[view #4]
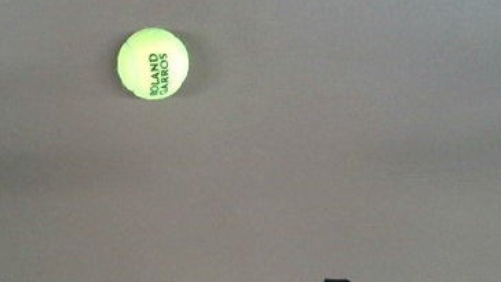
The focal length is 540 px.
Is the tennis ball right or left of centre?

left

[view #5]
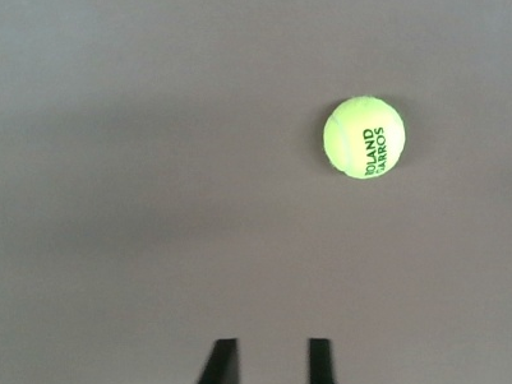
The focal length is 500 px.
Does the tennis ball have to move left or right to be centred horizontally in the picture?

left

